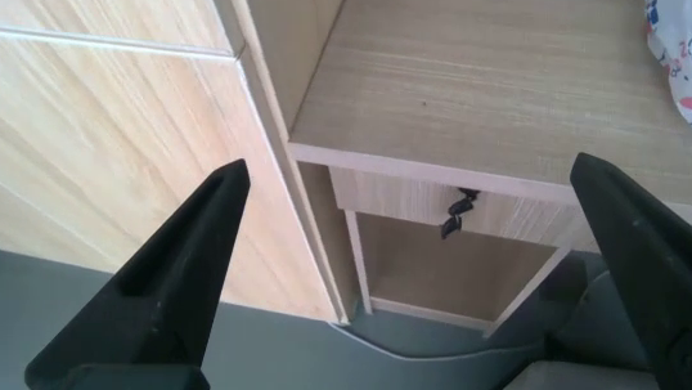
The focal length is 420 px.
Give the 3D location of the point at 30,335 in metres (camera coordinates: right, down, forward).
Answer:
(-0.793, 0.353, 1.100)

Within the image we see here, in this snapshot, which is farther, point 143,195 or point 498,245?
point 498,245

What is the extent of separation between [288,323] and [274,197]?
2.078 ft

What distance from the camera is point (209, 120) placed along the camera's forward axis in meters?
0.368

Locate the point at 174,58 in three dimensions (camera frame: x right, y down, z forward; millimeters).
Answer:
(-125, -99, 311)

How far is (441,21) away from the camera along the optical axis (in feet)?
1.528

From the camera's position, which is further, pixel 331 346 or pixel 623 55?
pixel 331 346

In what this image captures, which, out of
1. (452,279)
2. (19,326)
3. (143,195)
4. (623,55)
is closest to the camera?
(623,55)

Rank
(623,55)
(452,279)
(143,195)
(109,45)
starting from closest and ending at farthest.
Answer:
(109,45) → (623,55) → (143,195) → (452,279)

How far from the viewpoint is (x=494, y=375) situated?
92.3 centimetres

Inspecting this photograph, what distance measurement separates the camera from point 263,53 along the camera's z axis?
1.028 ft

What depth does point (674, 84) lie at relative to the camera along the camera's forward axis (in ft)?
1.193

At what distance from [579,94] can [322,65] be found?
0.854 ft

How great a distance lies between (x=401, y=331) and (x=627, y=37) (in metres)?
0.759

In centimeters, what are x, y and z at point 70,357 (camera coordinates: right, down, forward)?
(-4.7, 2.8, 7.4)

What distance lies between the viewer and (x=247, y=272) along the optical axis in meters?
0.727

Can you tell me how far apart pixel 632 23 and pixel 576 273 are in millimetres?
736

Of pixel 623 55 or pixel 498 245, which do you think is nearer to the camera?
pixel 623 55

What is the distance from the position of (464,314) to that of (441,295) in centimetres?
6.1

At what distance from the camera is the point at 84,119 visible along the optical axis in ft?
1.337

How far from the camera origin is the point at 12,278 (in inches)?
46.55

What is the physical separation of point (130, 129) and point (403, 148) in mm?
257

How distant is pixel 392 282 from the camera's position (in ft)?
3.016
